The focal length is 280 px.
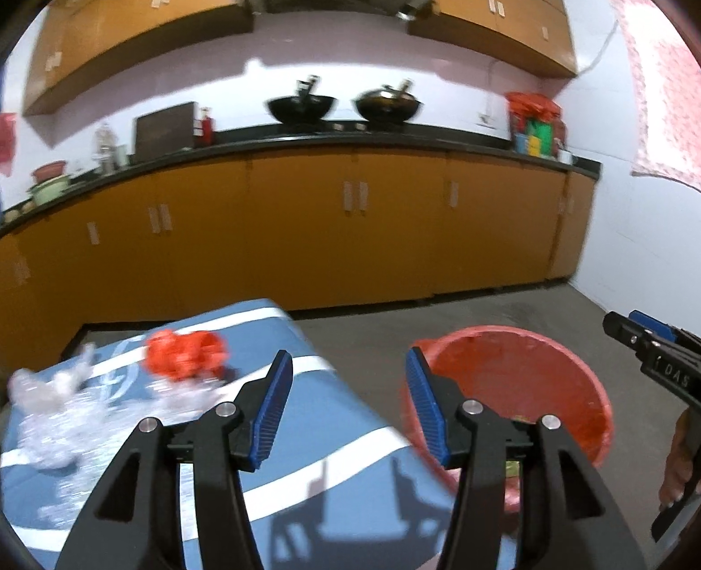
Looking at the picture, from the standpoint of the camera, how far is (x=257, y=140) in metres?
0.847

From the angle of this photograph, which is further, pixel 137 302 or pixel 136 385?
pixel 137 302

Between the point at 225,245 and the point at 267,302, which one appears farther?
the point at 225,245

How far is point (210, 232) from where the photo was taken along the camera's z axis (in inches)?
37.05

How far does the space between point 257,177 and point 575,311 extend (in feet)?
5.679

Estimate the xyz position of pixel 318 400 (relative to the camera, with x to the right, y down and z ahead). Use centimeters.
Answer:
(-3.3, 12.0, 26.9)

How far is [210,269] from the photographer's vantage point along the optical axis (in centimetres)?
100.8

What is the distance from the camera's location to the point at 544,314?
120.2cm

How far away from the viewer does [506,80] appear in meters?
1.263

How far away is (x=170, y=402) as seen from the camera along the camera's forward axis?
208mm

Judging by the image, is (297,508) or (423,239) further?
(423,239)

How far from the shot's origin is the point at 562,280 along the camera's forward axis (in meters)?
1.512

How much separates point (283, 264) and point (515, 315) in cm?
112.3

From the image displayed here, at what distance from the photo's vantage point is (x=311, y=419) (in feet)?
0.815

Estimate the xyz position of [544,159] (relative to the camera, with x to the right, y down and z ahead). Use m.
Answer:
(0.941, -0.610, 0.996)

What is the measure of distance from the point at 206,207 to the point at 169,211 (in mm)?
164

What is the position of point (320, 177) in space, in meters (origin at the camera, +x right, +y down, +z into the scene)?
(-0.107, -0.380, 0.928)

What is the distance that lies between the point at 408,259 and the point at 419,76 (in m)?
1.115

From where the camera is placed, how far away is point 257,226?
0.969 m

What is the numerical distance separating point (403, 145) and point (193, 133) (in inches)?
43.25

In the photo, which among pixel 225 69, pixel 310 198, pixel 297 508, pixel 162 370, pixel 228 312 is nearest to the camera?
pixel 297 508

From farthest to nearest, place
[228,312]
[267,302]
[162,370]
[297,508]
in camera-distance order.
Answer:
1. [267,302]
2. [228,312]
3. [162,370]
4. [297,508]

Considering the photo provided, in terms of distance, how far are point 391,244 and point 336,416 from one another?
916 millimetres
